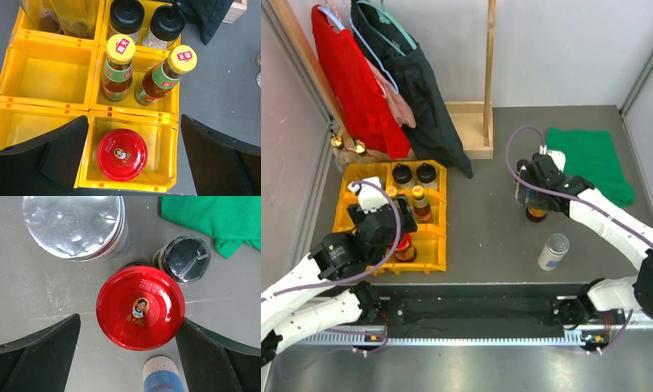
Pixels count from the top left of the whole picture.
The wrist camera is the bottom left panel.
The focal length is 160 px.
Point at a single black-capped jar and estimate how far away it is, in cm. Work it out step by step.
Location: (185, 257)
Opposite edges: (171, 240), (199, 278)
Span in pixels = √((199 - 171)² + (278 - 240)²) = 47 px
Actual span ≈ 4.0 cm
Distance from the camera = focal length · actual span / span in pixels = 160 · 4.0 / 47 = 13.6 cm
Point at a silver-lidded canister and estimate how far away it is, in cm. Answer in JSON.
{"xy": [75, 224], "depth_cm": 9.0}
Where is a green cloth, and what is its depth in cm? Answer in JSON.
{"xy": [204, 216], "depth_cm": 20.8}
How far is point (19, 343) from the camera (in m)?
0.08
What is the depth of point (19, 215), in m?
0.23
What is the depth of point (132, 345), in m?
0.12
